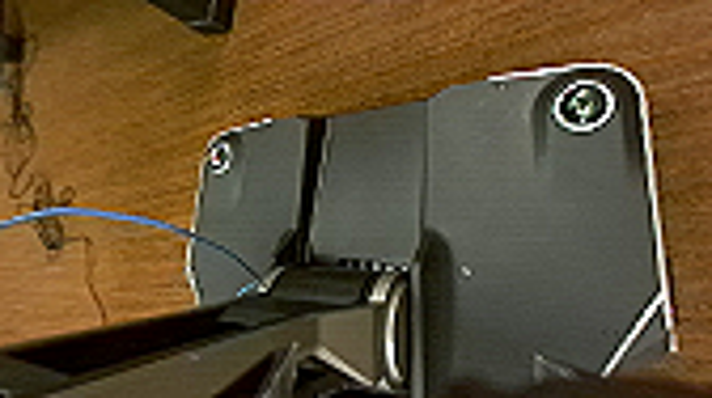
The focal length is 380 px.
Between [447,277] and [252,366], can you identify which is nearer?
[252,366]

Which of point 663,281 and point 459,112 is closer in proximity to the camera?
point 663,281

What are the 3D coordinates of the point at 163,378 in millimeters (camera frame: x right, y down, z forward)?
(-101, 95, 201)

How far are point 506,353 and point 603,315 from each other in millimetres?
100

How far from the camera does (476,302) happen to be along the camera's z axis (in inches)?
16.33

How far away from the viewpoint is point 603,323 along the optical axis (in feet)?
1.194

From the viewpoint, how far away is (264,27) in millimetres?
875

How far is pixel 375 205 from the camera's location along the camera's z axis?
0.541 meters

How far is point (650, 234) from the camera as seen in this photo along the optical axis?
361 millimetres

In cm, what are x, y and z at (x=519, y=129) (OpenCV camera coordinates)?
(18.6, -7.9, 43.4)

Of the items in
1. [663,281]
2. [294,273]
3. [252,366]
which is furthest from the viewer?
[294,273]

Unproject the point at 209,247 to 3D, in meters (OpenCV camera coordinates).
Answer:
(-0.242, 0.082, 0.637)

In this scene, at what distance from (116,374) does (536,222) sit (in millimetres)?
387

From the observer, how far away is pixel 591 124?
0.396 m

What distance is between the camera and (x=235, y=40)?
932 millimetres

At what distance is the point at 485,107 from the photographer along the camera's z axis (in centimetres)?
45.7

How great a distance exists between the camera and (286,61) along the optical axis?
812 millimetres

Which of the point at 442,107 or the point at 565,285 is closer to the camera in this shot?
the point at 565,285

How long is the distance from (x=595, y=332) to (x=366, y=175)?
333 millimetres

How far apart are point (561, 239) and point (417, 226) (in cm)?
16.7

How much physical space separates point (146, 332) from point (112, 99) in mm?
1182

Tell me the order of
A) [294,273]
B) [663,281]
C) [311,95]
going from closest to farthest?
[663,281], [294,273], [311,95]

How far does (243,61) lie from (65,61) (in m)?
0.934
